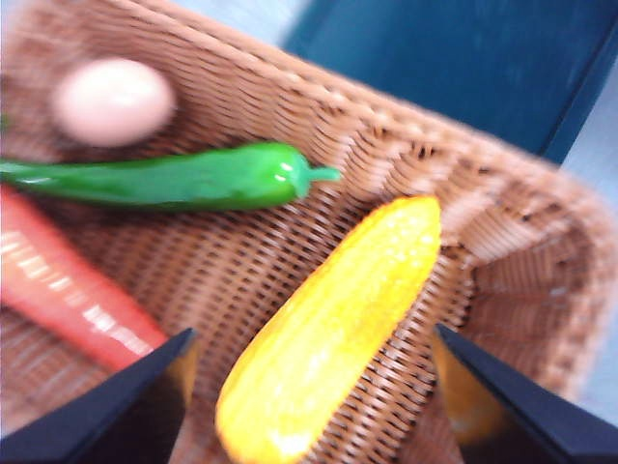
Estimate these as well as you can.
1. To get rid of the carrot @ x=69, y=291 with a single half-width crop, which side should I cut away, left or right?
left
2. Reading the photo as a north-up map, which of the egg @ x=115, y=101 or the corn @ x=332, y=329 would you reach first when walking in from its southern edge?
the corn
3. After a horizontal mirror of the image, is the carrot @ x=69, y=291 found to the right or left of the corn @ x=332, y=329?
right
4. Suppose the gripper picks items starting from the bottom of the frame and working up. Which of the egg @ x=115, y=101 or the green pepper @ x=182, y=179 does it pick first?
the green pepper
